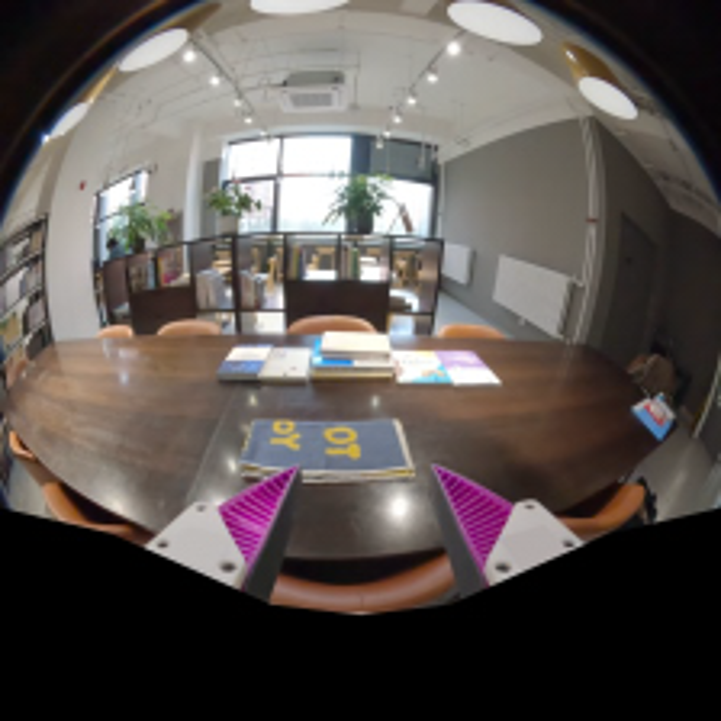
ok so the point at (503,355) and the point at (494,445), which one is further away from the camera in this shot
Answer in a sentence. For the point at (503,355) versus the point at (494,445), the deeper object is the point at (503,355).
does the point at (349,127) sit closer to the lens than the point at (445,223) does
Write 1 for yes and 0 for no. 1
Please compute the straight-line distance between the point at (271,420) and the point at (503,355). Answer in a sentence. The distance from the point at (271,420) to the point at (503,355) is 0.99 m.
Can you tell how far the point at (471,201) is from the camera? Answer in a sentence. The estimated depth of the point at (471,201) from the camera is 4.17 m.
